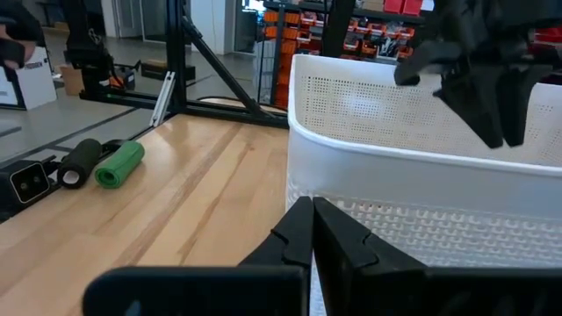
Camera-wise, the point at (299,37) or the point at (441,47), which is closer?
point at (441,47)
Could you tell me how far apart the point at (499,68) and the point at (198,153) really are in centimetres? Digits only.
46.6
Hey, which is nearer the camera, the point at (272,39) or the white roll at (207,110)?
no white roll in view
